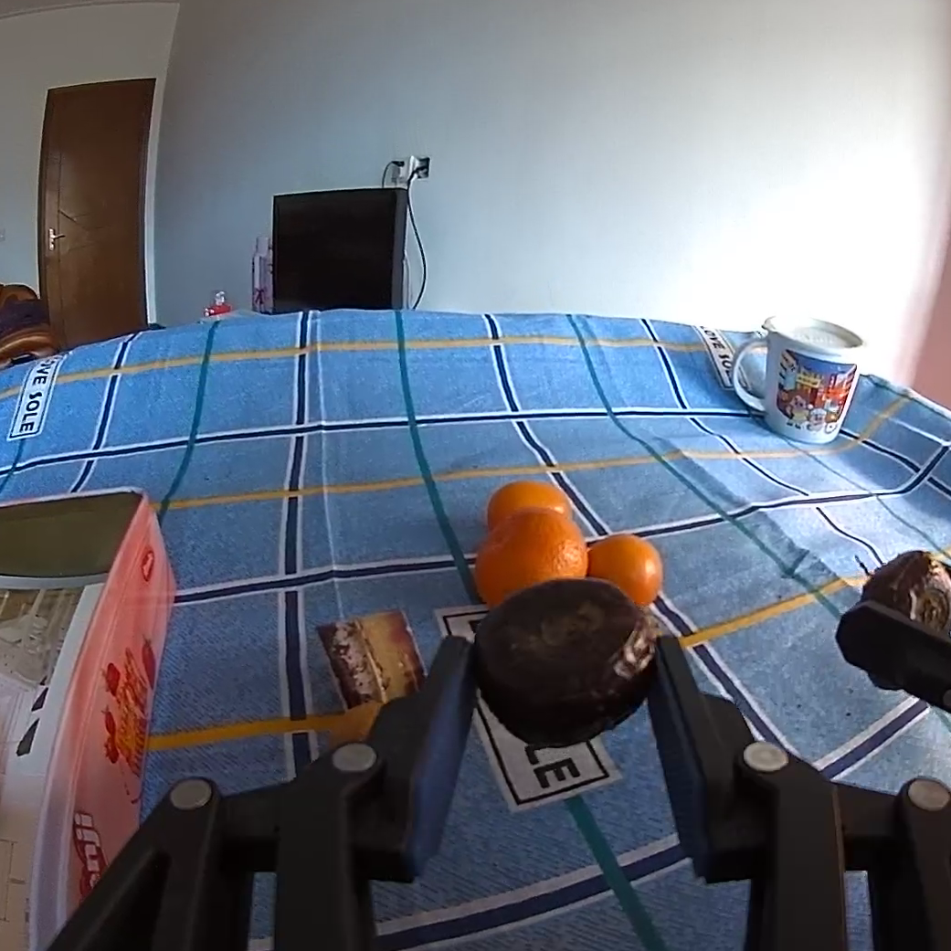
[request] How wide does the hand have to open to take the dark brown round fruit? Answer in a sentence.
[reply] The span of the dark brown round fruit from edge to edge is 4.0 cm.
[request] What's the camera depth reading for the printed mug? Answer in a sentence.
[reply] Measured from the camera, the printed mug is 43.4 cm away.
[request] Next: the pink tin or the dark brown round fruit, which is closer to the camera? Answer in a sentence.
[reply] The pink tin and the dark brown round fruit differ in depth, and the closer of them is the dark brown round fruit.
